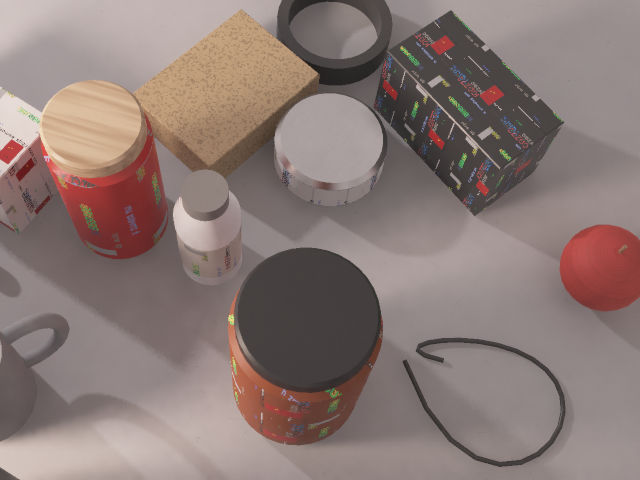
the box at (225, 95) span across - 12.1 centimeters
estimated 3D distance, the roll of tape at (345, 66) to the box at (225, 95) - 10.1 centimeters
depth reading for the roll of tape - 69.3 centimeters
